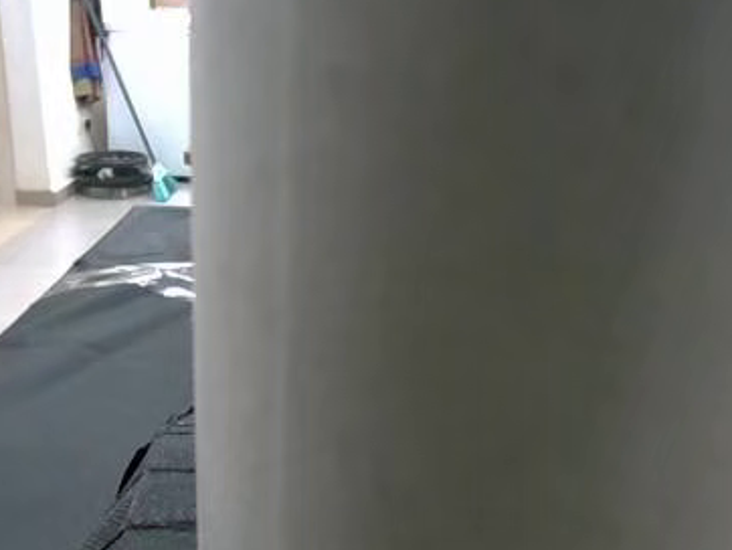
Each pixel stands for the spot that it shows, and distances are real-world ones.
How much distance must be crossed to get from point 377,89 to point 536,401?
22 millimetres

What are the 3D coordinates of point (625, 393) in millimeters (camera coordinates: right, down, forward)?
(16, 8, 53)

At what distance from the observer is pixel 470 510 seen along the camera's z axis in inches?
2.13

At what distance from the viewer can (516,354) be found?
5.2 cm

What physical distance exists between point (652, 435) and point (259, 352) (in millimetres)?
26

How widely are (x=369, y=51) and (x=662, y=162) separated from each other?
19mm

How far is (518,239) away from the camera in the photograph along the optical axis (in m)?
0.051

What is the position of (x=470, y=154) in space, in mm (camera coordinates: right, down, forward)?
(6, -7, 50)

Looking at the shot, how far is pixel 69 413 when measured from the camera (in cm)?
43.5

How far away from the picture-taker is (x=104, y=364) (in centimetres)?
49.2

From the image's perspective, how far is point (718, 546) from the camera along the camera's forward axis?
0.181ft

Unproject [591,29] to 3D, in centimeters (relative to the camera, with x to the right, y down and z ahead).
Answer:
(1.3, -1.4, 4.9)

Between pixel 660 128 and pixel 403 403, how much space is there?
2.3cm

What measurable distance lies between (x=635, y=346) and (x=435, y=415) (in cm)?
1.3

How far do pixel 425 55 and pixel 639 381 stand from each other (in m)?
0.024

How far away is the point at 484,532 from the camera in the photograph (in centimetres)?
5.4

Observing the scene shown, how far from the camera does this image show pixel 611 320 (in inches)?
2.04

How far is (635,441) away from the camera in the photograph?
53 mm
